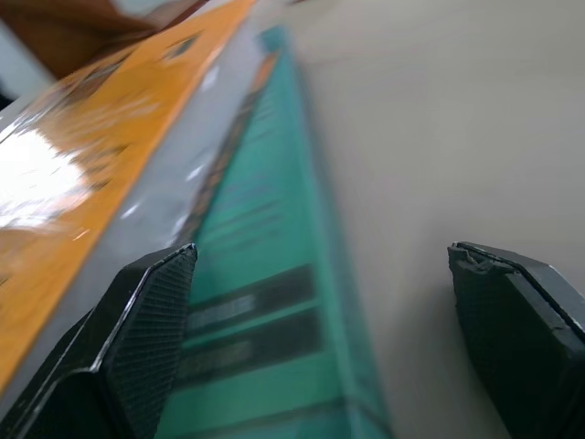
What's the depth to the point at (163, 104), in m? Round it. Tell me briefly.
0.14 meters or so.
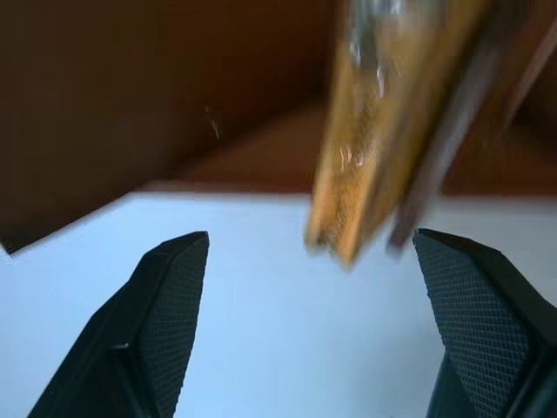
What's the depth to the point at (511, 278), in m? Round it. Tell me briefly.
0.07 meters or so.
